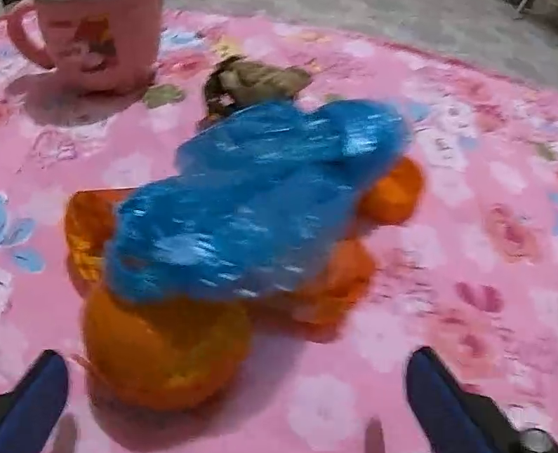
Would you say the spot at pixel (x=24, y=260) lies more than 10 cm from where the camera is? Write 1 for yes and 0 for no.
1
What depth would a depth sensor at the camera report for the brown crumpled wrapper at (x=262, y=79) in cm?
approx. 20.1 cm
Estimate how far from the lens the crumpled blue plastic bag at (x=255, y=202) is. Answer in cm.
approx. 11.6 cm
The spot at pixel (x=478, y=9) and the spot at pixel (x=296, y=257): which of them is farther from the lens?
the spot at pixel (x=478, y=9)
Work out how far the spot at pixel (x=481, y=356) is from the camera's viewpoint. Answer in cm.
approx. 15.0 cm
How far off is the brown crumpled wrapper at (x=262, y=79) from the crumpled blue plastic bag at (x=255, y=202) in cm?
approx. 10.6 cm
what is distance of the spot at pixel (x=182, y=268) to the camera
Answer in cm.
approx. 9.7 cm
